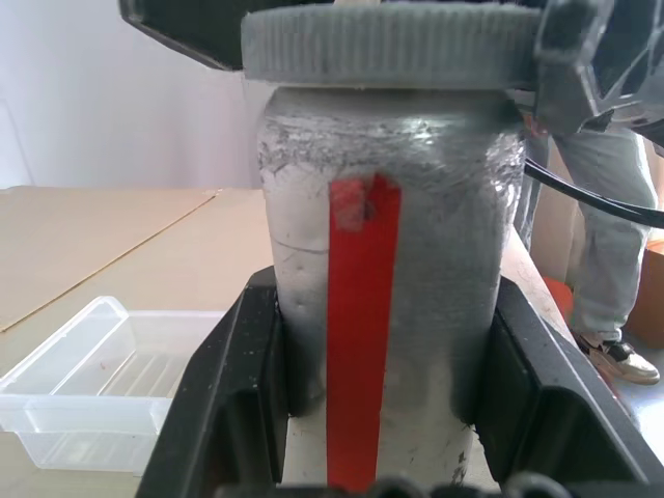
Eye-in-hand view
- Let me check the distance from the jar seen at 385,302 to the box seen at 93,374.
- Roughly 22.8 centimetres.
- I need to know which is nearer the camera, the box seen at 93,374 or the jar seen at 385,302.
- Going with the jar.
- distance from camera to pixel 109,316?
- It's roughly 24.2 centimetres from the lens.
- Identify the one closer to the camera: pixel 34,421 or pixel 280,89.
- It's pixel 280,89.
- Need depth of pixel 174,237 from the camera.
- Its depth is about 50.7 centimetres.
